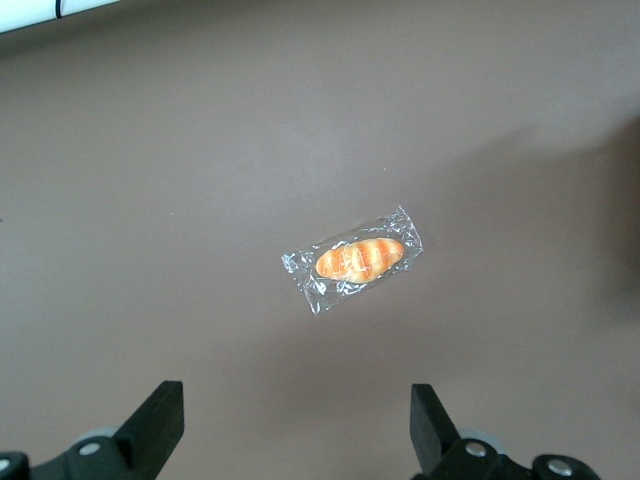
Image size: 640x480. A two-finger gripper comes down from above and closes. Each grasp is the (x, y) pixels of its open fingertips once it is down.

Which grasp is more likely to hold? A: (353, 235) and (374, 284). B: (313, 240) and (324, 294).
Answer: A

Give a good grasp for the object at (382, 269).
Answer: [[353, 233], [371, 287]]

